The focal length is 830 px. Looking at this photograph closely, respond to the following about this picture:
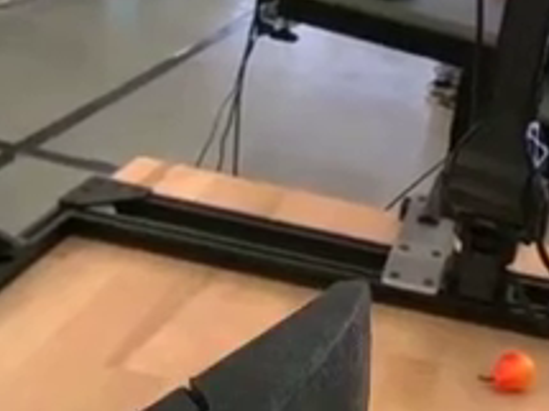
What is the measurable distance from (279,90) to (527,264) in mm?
3026

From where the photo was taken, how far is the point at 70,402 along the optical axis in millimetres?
596

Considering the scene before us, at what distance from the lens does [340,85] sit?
12.844 feet

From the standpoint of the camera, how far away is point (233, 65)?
3995 millimetres

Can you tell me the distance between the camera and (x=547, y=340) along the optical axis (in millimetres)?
687

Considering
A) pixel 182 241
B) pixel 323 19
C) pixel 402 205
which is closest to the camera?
pixel 182 241

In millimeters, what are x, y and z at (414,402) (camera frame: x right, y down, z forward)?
(104, 145, 608)

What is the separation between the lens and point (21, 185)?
9.052ft

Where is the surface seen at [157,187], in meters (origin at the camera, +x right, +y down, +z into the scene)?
(-0.110, -0.019, 0.871)

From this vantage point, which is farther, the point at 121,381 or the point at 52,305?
the point at 52,305

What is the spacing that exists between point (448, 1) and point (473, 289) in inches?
23.46

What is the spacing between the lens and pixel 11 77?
356.5 cm

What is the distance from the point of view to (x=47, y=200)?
8.820ft

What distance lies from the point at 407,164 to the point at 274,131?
54.2 centimetres

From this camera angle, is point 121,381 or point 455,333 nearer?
point 121,381

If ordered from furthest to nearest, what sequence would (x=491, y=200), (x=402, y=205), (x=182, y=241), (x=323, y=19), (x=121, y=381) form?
1. (x=323, y=19)
2. (x=402, y=205)
3. (x=182, y=241)
4. (x=491, y=200)
5. (x=121, y=381)

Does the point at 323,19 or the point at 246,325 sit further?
the point at 323,19

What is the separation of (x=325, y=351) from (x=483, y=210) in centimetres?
62.5

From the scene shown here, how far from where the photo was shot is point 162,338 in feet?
2.17

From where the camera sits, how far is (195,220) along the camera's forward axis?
804 millimetres

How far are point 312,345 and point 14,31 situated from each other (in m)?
4.21

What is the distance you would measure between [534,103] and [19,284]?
431mm

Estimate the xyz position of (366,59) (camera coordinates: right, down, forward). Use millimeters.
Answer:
(481, -754, 4272)
